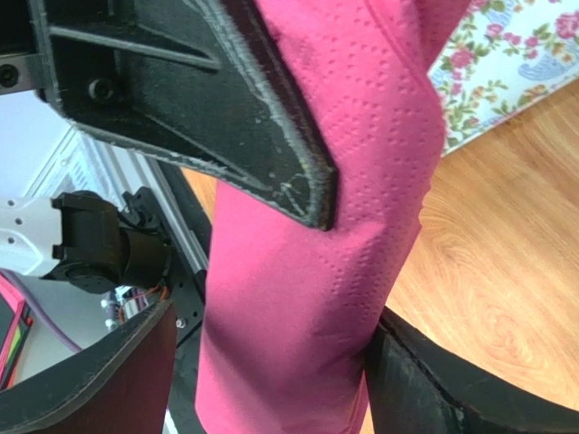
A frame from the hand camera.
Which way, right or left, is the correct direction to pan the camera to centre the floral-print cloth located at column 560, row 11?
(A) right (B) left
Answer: (A)
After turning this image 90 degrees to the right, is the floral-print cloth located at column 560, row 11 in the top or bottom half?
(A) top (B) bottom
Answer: (B)
